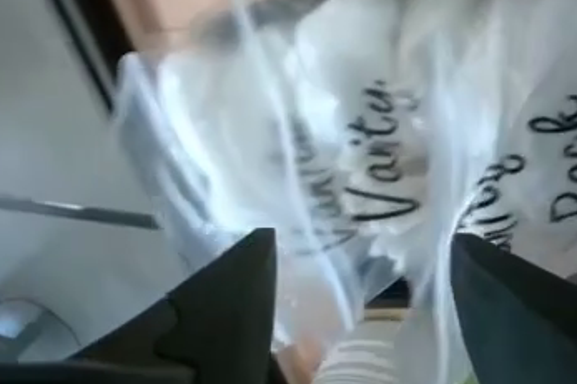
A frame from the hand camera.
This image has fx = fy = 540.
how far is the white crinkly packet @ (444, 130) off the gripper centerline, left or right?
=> 0.019 m to the right.
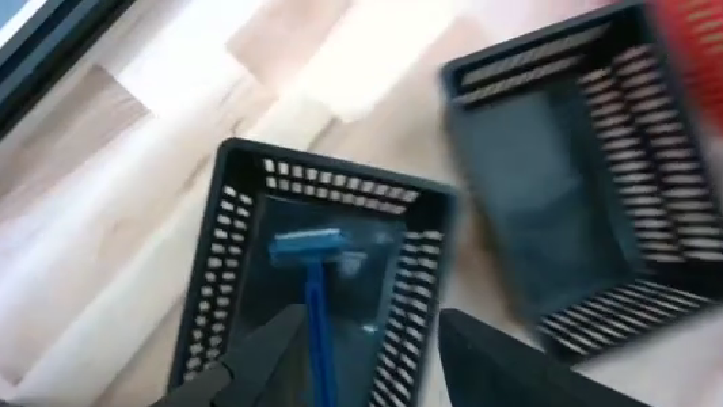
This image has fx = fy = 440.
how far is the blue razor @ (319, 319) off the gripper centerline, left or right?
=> 0.019 m to the left.
